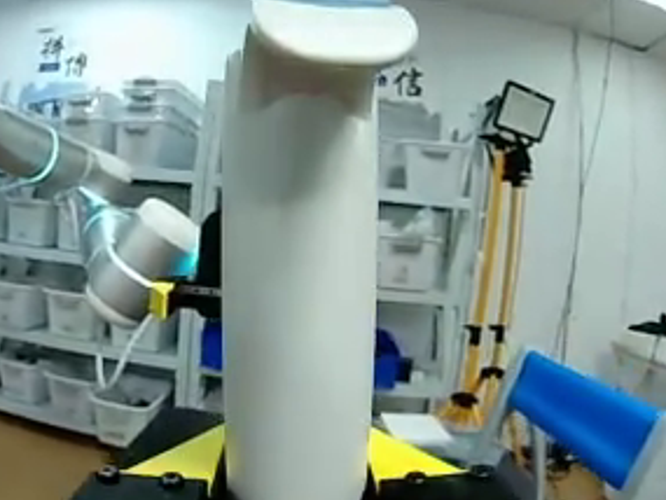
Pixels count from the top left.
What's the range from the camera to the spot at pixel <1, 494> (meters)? 1.449
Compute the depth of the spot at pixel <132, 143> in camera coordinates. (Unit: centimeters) 207.8
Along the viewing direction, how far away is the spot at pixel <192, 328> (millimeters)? 2078
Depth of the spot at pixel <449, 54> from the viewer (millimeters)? 2638
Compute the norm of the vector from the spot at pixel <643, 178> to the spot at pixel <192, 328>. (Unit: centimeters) 279.5
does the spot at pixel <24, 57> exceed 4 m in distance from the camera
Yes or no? no
